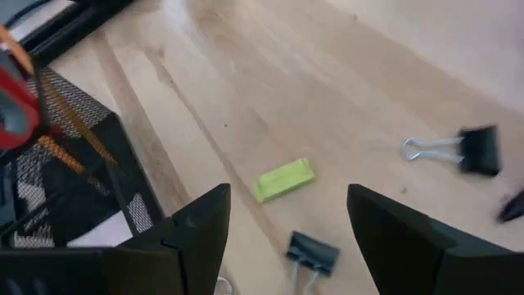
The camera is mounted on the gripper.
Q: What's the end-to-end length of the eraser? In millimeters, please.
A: 52
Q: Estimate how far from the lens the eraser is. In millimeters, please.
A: 209
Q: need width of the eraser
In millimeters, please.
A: 21
